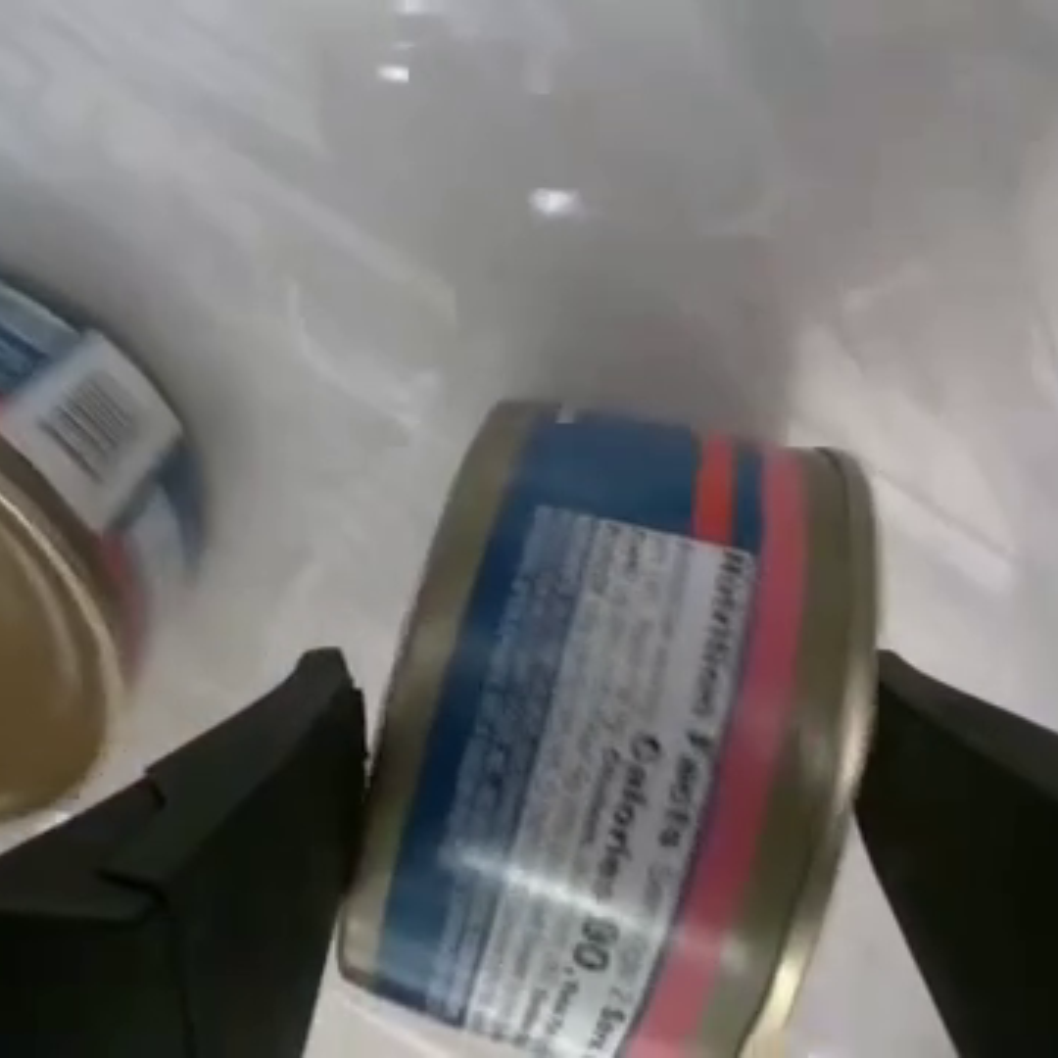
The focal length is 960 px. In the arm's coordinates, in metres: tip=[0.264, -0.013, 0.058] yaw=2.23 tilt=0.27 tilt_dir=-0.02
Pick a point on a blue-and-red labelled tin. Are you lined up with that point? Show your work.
Blue-and-red labelled tin: at (624, 733)
Where the gripper would land: (600, 705)
Offset right in the picture ≈ 0.003 m
Offset up in the picture ≈ 0.010 m (measured parallel to the ground, though from here the point appears below the landing spot)
Picture right, in the arm's axes = (cos(yaw), sin(yaw)) = (cos(2.23), sin(2.23)) = (-0.612, 0.790)
Picture up, in the arm's axes = (-sin(yaw), cos(yaw)) = (-0.790, -0.612)
Move = offset right × picture right + offset up × picture up = 0.003 × (-0.612, 0.790) + 0.010 × (-0.790, -0.612) = (-0.010, -0.004) m
Target = tip + move = (0.264, -0.013) + (-0.010, -0.004) = (0.254, -0.017) m
Length of the move = √((-0.010)² + (-0.004)²) = 0.011 m
Lined up (within 0.02 m)? 0.011 < 0.02, so yes
